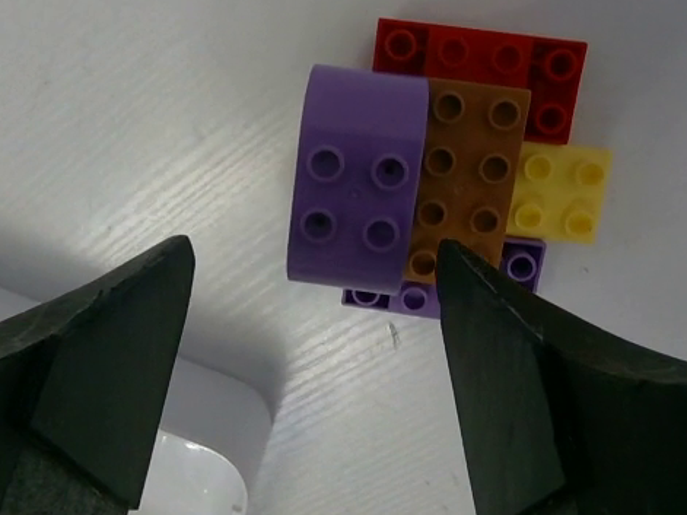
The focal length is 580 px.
Prompt: If the fingers spread to 6 cm, is the purple lego at (365, 120) narrow enough for them? (Y/N)
Response: Y

Prompt: Against the purple brick at (416, 301), is the yellow brick at (559, 193) down or up in the picture?
Response: up

Prompt: For reaching the purple lego at (365, 120), does the purple brick at (416, 301) go up or down in the picture?
Response: up

Prompt: To place the yellow brick at (559, 193) at the purple brick at (416, 301), which direction across the image would it travel, left or right?
Response: left

